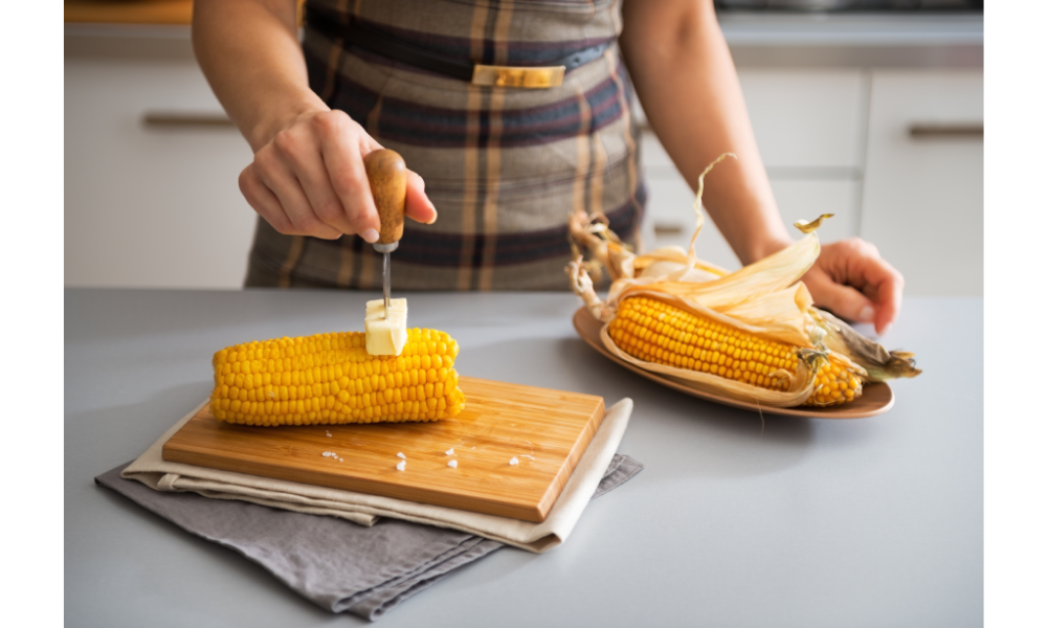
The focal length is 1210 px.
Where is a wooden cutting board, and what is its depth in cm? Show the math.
Pixel: (424, 449)
Opposite edges: (163, 455), (591, 440)
Size in the image = sqrt((591 - 163)**2 + (455 - 440)**2) = 428 px
Real size ~ 30.2 cm
Distance = focal length * real size / size in the image = 1210 * 30.2 / 428 = 85.4 cm
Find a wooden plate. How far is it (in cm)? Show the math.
Pixel: (847, 410)
Opposite edges: (580, 335), (882, 413)
Size in the image = sqrt((882 - 580)**2 + (413 - 335)**2) = 312 px
Real size ~ 24.0 cm
Distance = focal length * real size / size in the image = 1210 * 24.0 / 312 = 93.1 cm
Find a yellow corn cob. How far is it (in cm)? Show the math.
Pixel: (336, 381)
Opposite edges: (215, 383), (455, 377)
Size in the image = sqrt((455 - 215)**2 + (383 - 377)**2) = 240 px
Real size ~ 17.5 cm
Distance = focal length * real size / size in the image = 1210 * 17.5 / 240 = 88.2 cm
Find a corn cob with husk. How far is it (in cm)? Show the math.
Pixel: (730, 320)
Opposite edges: (570, 267), (918, 374)
Size in the image = sqrt((918 - 570)**2 + (374 - 267)**2) = 364 px
Real size ~ 28.9 cm
Distance = focal length * real size / size in the image = 1210 * 28.9 / 364 = 96.1 cm
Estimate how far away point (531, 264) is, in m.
1.276
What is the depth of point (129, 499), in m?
0.820
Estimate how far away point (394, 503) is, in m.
0.803
